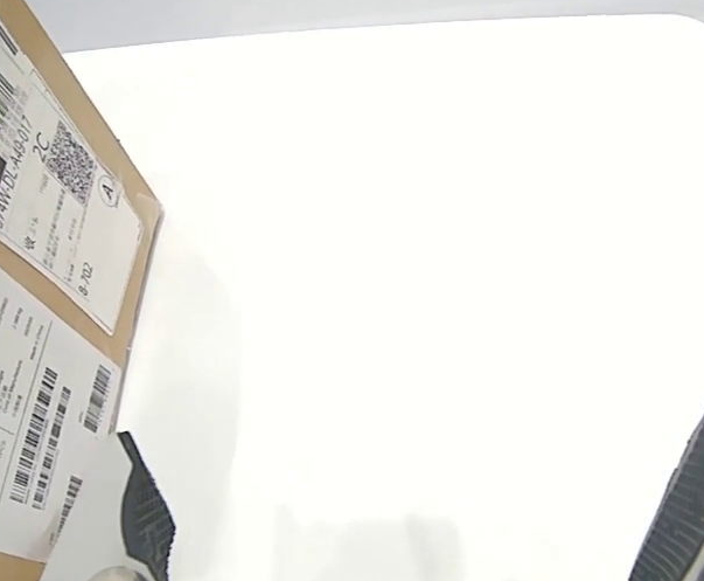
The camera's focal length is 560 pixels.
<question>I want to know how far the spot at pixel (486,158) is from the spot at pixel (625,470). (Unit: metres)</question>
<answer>~0.195m</answer>
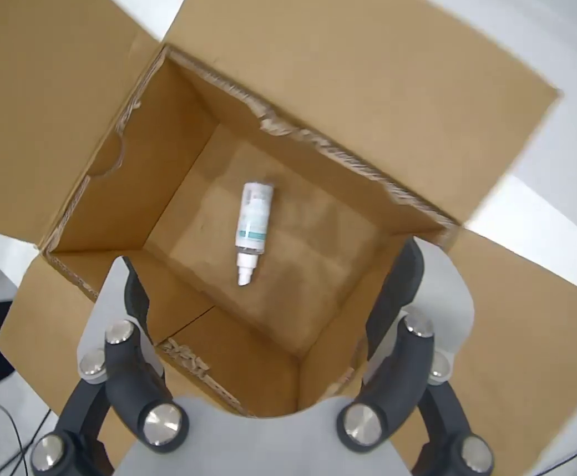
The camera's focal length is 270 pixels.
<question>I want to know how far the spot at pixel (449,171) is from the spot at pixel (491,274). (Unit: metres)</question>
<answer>~0.083m</answer>
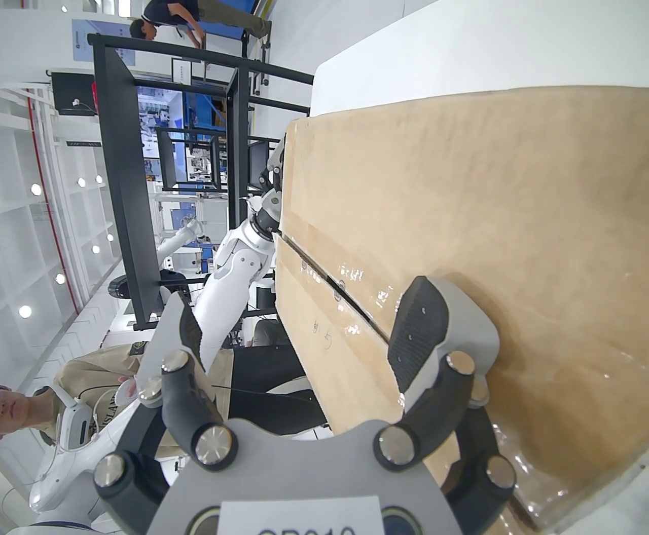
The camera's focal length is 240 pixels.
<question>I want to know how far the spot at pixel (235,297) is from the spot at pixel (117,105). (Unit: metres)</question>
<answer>~0.615m</answer>
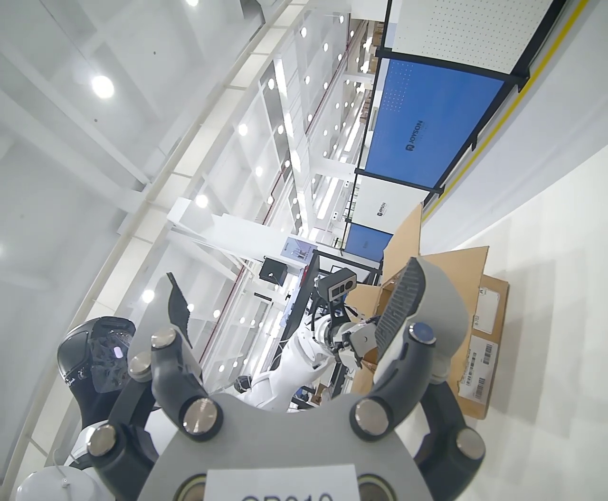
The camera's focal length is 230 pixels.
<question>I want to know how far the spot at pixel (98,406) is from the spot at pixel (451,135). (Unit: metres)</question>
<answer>~3.140m</answer>
